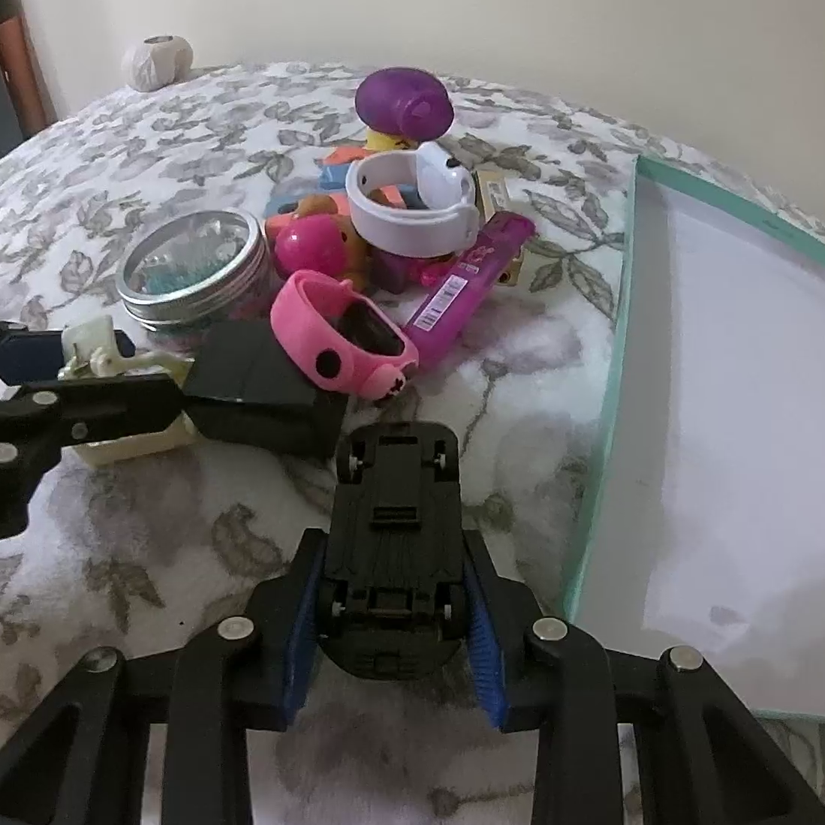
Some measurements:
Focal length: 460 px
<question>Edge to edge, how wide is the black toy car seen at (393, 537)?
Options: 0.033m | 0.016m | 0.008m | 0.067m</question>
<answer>0.033m</answer>
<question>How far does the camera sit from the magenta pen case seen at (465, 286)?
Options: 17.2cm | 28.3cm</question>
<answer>17.2cm</answer>
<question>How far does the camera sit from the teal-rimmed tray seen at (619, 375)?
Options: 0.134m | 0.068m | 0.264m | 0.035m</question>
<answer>0.134m</answer>
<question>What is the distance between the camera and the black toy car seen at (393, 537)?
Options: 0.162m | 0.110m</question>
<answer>0.110m</answer>
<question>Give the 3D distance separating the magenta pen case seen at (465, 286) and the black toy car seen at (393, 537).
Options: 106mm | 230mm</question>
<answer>106mm</answer>
